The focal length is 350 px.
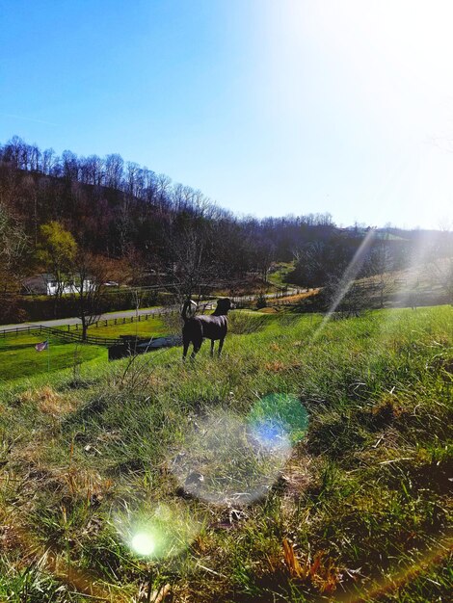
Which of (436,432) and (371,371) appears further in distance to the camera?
(371,371)

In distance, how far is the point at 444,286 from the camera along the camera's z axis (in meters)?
33.2

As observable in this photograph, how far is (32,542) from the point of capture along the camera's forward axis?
2.03 metres

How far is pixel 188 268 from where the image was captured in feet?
93.8

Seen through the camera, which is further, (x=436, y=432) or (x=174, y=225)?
(x=174, y=225)

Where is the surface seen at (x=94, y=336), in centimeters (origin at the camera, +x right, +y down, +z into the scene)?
(-1410, 377, 3750)

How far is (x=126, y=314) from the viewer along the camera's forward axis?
168 feet

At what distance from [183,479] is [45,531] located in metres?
0.95

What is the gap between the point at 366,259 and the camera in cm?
6831

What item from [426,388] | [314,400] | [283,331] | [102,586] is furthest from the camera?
[283,331]

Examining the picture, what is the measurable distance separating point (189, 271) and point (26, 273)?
31.0 m

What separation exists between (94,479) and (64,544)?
68 centimetres

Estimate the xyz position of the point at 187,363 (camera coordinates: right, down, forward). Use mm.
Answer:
(-823, 1311, 7375)

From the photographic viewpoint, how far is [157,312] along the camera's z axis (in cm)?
4584

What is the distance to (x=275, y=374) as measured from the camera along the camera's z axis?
194 inches

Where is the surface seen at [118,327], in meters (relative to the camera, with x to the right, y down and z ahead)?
(-13.42, 3.28, 43.28)

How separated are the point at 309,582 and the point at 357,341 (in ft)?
16.1

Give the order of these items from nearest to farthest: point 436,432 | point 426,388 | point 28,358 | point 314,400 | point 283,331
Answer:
1. point 436,432
2. point 426,388
3. point 314,400
4. point 283,331
5. point 28,358

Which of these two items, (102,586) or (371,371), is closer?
(102,586)

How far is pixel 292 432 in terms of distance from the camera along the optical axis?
3.11 meters

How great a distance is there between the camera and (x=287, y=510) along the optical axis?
209cm

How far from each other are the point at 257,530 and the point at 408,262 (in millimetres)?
71670

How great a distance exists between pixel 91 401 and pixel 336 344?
13.6 ft
